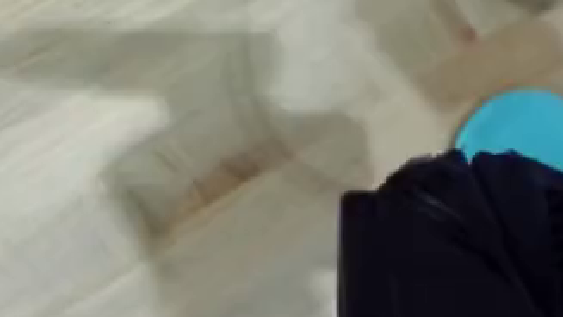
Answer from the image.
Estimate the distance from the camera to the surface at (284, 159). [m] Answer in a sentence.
From where the picture was taken, the surface at (284, 159) is about 0.374 m away.
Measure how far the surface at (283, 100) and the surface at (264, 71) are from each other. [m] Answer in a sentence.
The surface at (264, 71) lies at a distance from the surface at (283, 100) of about 0.021 m.
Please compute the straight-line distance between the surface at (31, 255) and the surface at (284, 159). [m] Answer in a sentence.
The surface at (31, 255) and the surface at (284, 159) sit about 0.146 m from each other.
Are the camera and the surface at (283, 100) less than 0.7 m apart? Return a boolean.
true
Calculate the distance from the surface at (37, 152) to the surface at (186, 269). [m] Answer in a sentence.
The real-world distance between the surface at (37, 152) and the surface at (186, 269) is approximately 0.103 m.
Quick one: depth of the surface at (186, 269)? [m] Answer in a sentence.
Relative to the camera, the surface at (186, 269) sits at a depth of 0.365 m.
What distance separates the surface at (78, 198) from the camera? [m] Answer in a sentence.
The image puts the surface at (78, 198) at a depth of 0.350 m.
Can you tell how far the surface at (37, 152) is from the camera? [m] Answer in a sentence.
The distance from the camera to the surface at (37, 152) is 0.343 m.
